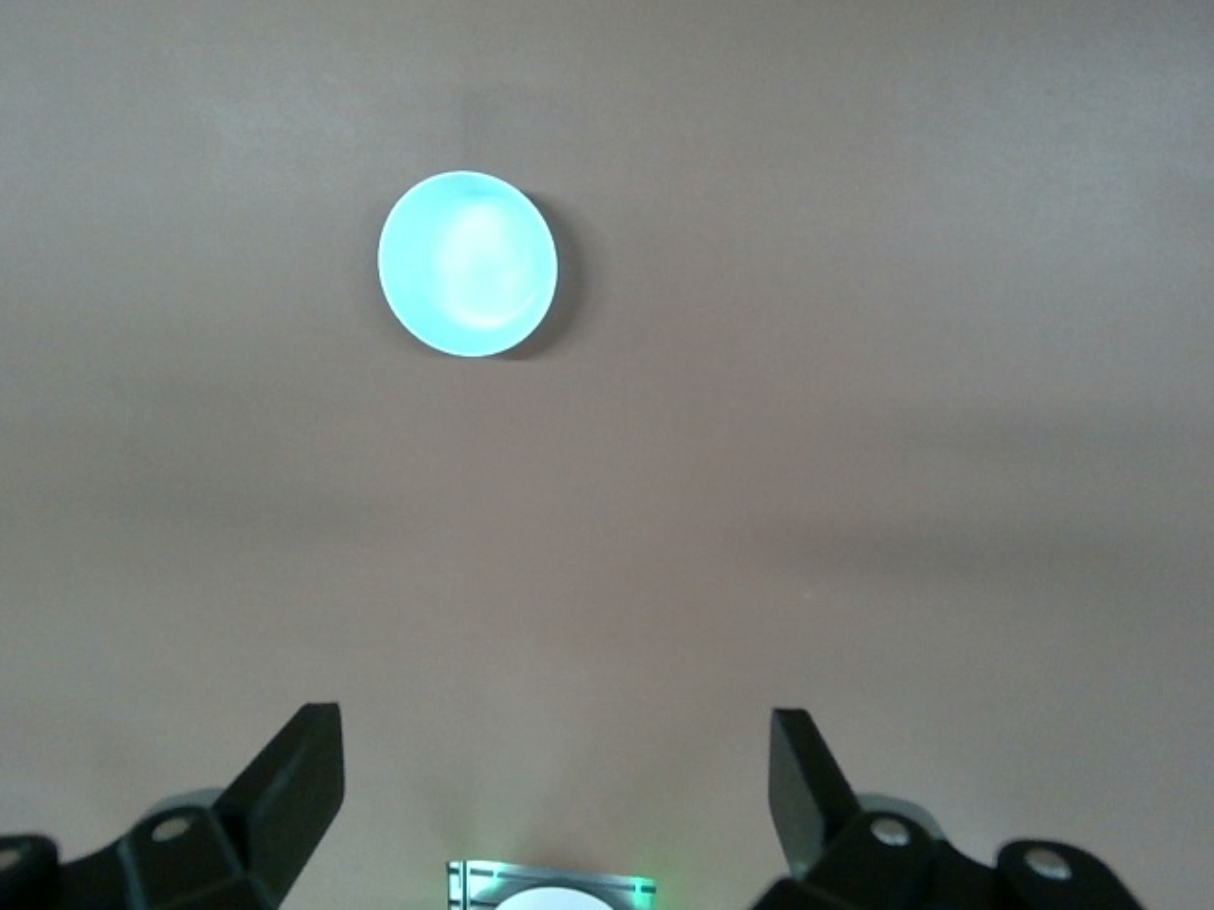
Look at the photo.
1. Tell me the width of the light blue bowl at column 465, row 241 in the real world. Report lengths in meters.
0.121 meters
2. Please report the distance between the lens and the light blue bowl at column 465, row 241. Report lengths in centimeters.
51.9 centimeters
